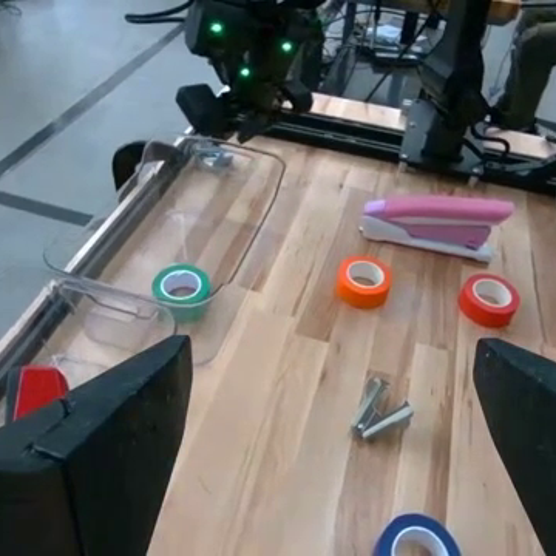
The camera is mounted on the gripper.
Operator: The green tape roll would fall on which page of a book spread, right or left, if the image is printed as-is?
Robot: Left.
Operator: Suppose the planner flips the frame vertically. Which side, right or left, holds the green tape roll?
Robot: Left.
